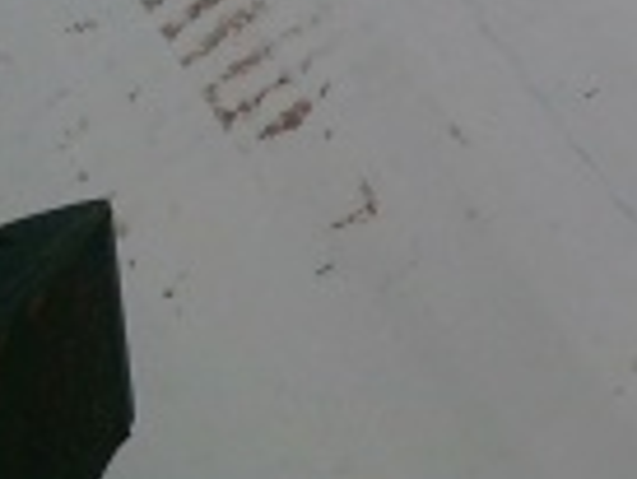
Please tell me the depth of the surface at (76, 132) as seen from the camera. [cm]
Roughly 29.4 cm from the viewpoint.
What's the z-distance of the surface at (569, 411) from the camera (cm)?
Roughly 25.5 cm from the viewpoint.
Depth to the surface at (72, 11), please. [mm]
About 304 mm from the camera.
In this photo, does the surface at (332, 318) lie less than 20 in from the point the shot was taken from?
Yes
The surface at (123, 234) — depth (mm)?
285 mm or so.
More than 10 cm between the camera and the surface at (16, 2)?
Yes
